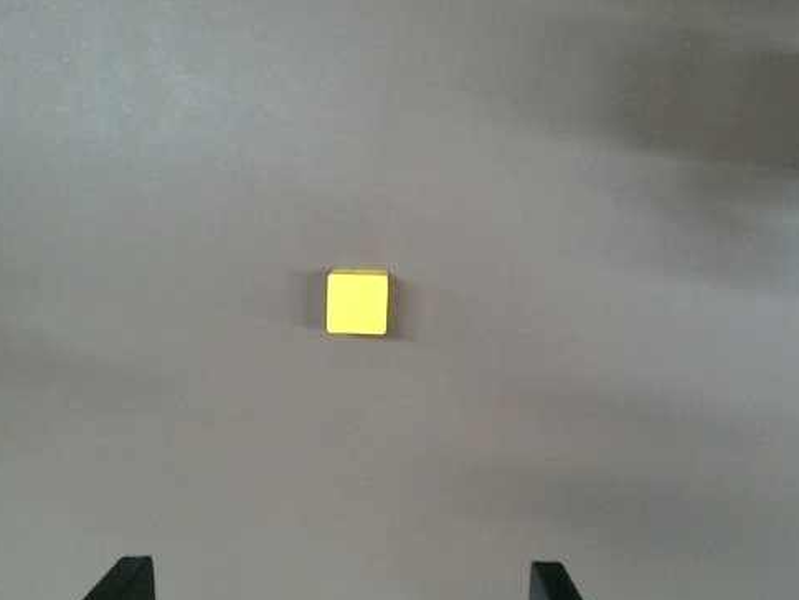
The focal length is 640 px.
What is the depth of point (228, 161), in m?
0.560
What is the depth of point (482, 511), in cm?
62.2
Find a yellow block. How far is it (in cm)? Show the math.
Pixel: (359, 293)
Opposite edges: (357, 270), (357, 333)
Apparent span = 333 - 270 = 63 px
Physical span ≈ 5.2 cm
Distance from the camera = focal length * physical span / apparent span = 640 * 5.2 / 63 = 52.8 cm
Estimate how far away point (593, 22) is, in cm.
52.6
